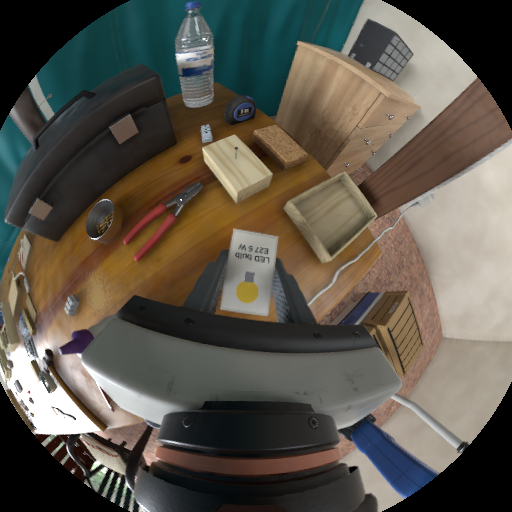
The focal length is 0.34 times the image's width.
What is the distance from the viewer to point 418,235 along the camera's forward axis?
1.258 metres

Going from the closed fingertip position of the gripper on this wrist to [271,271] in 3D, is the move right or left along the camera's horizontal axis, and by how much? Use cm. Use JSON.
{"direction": "right", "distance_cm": 2.3}

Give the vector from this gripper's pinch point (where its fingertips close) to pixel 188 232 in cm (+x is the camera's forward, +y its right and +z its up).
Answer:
(5.9, -10.4, 4.7)

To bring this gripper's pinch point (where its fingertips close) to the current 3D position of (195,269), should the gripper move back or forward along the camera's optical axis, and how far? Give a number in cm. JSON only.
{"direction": "forward", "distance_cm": 5.0}

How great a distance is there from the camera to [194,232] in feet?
0.881

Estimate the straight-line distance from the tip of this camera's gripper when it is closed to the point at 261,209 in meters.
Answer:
0.122

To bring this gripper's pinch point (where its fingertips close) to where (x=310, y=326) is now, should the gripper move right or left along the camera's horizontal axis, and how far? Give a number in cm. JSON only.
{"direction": "right", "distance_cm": 3.4}

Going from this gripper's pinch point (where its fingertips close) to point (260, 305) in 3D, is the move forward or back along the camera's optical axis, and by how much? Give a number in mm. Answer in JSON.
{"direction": "back", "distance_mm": 37}

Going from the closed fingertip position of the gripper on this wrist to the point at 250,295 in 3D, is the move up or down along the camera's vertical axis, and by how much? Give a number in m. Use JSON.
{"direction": "down", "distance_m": 0.032}

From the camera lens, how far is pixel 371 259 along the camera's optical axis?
0.305 m

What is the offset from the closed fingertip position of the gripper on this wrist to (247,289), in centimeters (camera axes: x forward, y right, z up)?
(-3.6, -0.1, -2.6)

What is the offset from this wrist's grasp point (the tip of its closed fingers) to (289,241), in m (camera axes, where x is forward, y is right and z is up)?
(0.079, 0.064, 0.033)

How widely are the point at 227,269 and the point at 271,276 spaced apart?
46 millimetres

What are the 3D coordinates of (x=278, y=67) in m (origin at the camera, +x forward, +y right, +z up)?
(0.756, 0.178, 1.491)

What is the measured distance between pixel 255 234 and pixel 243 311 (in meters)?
0.082

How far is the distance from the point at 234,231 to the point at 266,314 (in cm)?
9.4

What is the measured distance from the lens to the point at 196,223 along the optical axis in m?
0.272

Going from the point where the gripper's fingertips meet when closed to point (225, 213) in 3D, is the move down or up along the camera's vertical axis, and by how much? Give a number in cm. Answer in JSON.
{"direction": "up", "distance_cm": 8.0}

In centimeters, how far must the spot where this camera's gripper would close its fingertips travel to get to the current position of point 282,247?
9.4

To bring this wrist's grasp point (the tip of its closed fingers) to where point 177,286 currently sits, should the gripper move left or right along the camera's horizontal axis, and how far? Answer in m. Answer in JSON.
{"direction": "left", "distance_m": 0.117}
